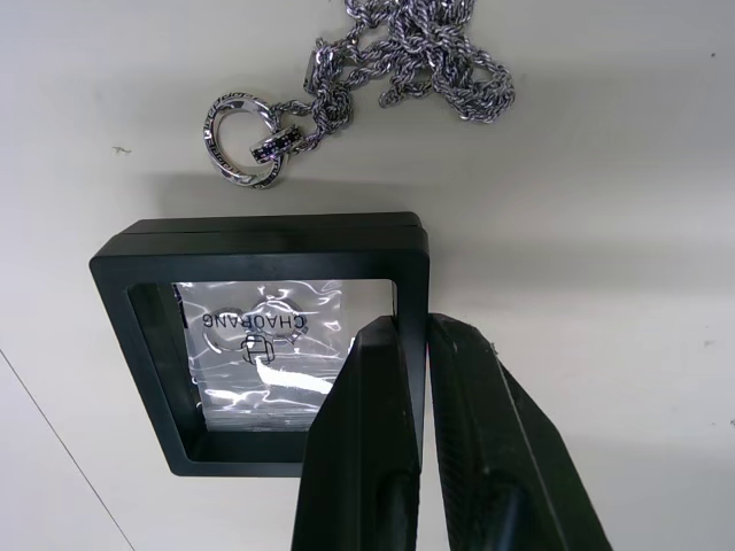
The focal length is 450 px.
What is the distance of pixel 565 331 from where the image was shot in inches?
4.73

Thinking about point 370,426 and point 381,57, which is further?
point 381,57

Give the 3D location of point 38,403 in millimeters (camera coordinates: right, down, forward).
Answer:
(-121, 48, 164)

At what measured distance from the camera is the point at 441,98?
94mm

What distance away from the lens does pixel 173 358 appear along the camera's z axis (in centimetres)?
11.4

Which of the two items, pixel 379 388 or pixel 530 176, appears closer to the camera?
pixel 379 388

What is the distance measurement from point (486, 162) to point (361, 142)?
1.11 inches

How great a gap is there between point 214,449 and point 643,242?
12.3 cm

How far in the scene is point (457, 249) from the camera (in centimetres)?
11.1

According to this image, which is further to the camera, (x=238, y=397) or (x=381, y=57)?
(x=238, y=397)

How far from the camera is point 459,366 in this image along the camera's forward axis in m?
0.073

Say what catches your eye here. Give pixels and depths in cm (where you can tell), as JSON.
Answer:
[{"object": "chain", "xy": [391, 51]}, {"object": "bench", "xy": [610, 229], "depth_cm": 10.5}, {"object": "display case", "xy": [257, 333], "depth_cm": 11.1}]

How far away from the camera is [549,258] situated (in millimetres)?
110

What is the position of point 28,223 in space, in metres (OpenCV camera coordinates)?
(-0.091, -0.014, 0.120)

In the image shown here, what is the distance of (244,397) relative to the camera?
0.399 ft

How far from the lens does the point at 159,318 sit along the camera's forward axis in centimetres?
10.8

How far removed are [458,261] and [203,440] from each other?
0.283 feet

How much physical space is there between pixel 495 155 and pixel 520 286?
3.5cm
